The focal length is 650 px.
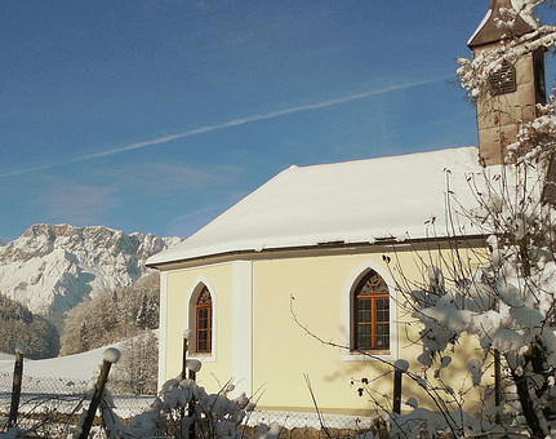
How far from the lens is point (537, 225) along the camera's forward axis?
17.2 ft

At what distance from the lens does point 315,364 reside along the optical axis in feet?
46.4

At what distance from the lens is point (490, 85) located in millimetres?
13230

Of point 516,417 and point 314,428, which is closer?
point 516,417

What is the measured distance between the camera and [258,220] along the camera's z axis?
16124 millimetres

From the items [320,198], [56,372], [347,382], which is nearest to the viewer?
[347,382]

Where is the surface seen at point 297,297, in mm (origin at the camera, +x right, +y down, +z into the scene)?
(413, 1715, 14520)

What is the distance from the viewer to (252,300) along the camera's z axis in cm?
1486

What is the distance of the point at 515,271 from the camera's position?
4.64 m

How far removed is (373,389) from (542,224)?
8.74m

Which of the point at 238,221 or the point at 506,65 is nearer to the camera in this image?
the point at 506,65

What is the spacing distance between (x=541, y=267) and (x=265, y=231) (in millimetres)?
10422

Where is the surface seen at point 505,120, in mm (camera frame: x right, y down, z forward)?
(5710, -2504, 16823)

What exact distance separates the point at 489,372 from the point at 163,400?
859 cm

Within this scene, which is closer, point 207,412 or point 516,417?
point 516,417

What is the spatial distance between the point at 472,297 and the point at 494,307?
0.14m

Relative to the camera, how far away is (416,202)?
48.3 feet

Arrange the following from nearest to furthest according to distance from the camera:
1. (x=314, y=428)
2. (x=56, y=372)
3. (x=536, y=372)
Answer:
(x=536, y=372) < (x=314, y=428) < (x=56, y=372)

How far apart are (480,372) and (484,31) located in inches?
597

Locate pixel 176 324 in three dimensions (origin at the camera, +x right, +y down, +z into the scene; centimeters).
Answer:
(-260, 267, 1652)

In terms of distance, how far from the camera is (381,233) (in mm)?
13460

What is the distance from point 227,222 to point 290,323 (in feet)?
12.0

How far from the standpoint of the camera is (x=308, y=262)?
47.5 ft
